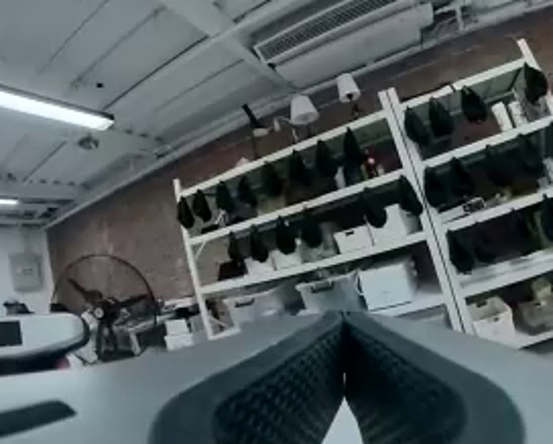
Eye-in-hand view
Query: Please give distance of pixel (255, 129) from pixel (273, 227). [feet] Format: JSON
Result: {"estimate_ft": 3.1}
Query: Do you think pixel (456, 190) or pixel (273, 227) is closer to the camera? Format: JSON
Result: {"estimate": "pixel (456, 190)"}
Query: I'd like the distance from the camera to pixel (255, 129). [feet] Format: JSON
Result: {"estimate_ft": 9.4}
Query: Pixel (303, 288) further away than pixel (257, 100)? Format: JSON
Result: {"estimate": false}
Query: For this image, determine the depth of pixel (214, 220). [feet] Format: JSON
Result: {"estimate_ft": 10.5}
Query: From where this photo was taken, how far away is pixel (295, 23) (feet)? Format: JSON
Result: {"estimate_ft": 7.9}
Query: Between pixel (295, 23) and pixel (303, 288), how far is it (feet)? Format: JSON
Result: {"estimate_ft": 7.5}
